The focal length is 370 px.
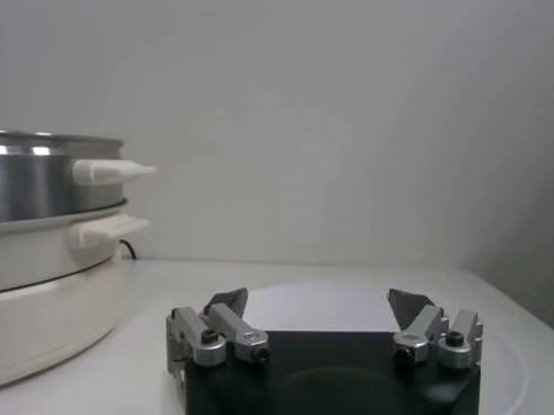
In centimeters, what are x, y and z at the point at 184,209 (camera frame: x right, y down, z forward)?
(-17.7, 0.3, 72.8)

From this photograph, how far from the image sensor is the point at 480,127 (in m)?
0.652

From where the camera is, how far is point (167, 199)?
72.8 centimetres

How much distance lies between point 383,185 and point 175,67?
44.1cm

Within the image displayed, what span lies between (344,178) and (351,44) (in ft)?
0.786

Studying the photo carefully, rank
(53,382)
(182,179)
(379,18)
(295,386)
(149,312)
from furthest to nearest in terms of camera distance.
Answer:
(182,179) → (379,18) → (149,312) → (53,382) → (295,386)

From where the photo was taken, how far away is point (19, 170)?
0.317m

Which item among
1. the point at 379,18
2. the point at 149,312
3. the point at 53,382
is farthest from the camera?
the point at 379,18

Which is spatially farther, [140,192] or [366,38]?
[140,192]

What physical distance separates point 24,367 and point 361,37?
0.654 meters

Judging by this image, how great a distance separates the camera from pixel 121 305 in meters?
0.458

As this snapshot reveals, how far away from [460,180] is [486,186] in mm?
51

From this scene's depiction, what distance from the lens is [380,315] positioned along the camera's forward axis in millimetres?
469

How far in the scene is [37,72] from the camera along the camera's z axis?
0.722 meters

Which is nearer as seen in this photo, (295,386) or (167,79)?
(295,386)

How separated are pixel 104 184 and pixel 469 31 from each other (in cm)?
63.7

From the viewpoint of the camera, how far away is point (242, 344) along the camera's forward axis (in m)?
0.144

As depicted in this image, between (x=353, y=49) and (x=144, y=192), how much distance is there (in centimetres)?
47.3

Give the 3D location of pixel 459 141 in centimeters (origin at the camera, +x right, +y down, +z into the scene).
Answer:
(33.8, -12.2, 66.0)

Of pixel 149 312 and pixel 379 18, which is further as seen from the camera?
pixel 379 18

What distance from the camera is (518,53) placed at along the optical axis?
625 millimetres

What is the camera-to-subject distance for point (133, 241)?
75.0 cm

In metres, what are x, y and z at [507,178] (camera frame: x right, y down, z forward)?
(0.433, -0.054, 0.663)
